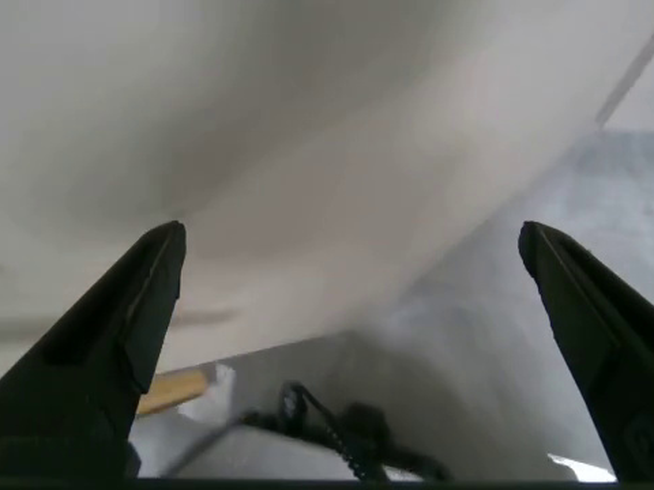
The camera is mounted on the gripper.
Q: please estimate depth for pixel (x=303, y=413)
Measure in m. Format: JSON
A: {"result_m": 0.561}
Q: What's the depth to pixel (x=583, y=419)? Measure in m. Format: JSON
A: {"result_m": 0.601}
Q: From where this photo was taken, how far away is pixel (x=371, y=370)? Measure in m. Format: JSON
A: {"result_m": 0.704}
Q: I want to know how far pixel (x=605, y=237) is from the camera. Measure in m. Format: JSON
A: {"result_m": 0.622}
